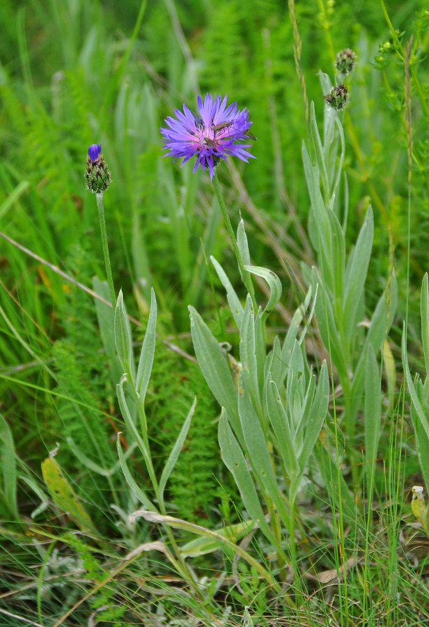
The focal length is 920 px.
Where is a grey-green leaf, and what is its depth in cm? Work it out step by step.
Location: (147, 352)
Endpoints: (141, 400), (152, 288)
Size in pixels = √((152 − 141)² + (400 − 288)²) = 113 px
Real size ≈ 6.2 cm
Distance from the camera = focal length × real size / size in pixels = 920 × 6.2 / 113 = 50.5 cm
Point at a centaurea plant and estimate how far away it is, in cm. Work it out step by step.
Location: (262, 376)
Endpoints: (206, 97), (283, 575)
Size in pixels = √((283 − 206)² + (575 − 97)²) = 484 px
Real size ≈ 26.6 cm
Distance from the camera = focal length × real size / size in pixels = 920 × 26.6 / 484 = 50.6 cm
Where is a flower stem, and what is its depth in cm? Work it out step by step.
Location: (234, 240)
Endpoints: (214, 171), (255, 308)
Size in pixels = √((255 − 214)² + (308 − 171)²) = 143 px
Real size ≈ 7.7 cm
Distance from the camera = focal length × real size / size in pixels = 920 × 7.7 / 143 = 49.5 cm
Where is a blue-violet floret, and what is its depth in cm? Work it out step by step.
Location: (208, 133)
Endpoints: (164, 138), (249, 127)
Size in pixels = √((249 − 164)² + (138 − 127)²) = 86 px
Real size ≈ 4.5 cm
Distance from the camera = focal length × real size / size in pixels = 920 × 4.5 / 86 = 48.1 cm
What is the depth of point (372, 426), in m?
0.53
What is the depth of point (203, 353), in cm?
51.1
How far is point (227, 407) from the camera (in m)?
0.52
